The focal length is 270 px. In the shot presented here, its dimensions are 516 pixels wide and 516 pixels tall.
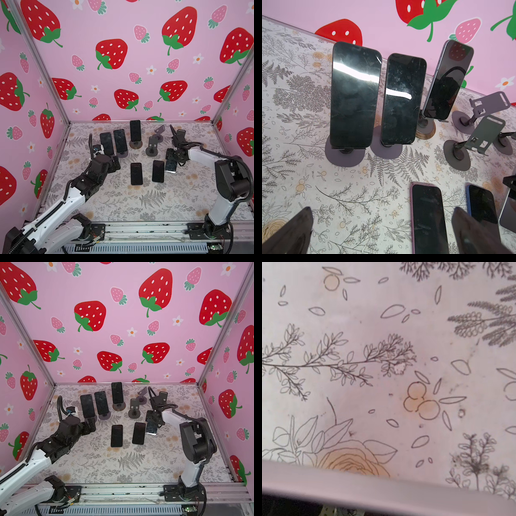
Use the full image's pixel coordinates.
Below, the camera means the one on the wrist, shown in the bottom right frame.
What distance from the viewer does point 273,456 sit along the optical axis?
0.418ft

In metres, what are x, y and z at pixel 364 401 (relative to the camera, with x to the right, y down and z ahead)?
(-0.013, 0.006, 0.126)

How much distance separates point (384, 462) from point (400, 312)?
0.07 m

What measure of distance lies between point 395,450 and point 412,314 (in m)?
0.06

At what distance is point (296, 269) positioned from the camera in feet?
0.42

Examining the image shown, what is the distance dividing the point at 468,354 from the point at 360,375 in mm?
49

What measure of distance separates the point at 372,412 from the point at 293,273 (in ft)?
0.24

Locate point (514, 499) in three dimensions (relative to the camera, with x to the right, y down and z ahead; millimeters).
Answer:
(54, 46, 124)

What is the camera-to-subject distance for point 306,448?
12.7cm

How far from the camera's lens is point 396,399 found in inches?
4.94

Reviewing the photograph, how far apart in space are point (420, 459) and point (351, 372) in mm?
50

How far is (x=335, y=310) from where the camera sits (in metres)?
0.13

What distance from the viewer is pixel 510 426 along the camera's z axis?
0.406 ft

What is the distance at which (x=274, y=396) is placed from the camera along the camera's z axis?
12.7 centimetres

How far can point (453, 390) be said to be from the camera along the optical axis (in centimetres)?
12.5

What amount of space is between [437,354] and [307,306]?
0.215 feet

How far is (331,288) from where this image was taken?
12.7 cm

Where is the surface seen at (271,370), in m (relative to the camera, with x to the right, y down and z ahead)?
(-0.059, -0.009, 0.127)
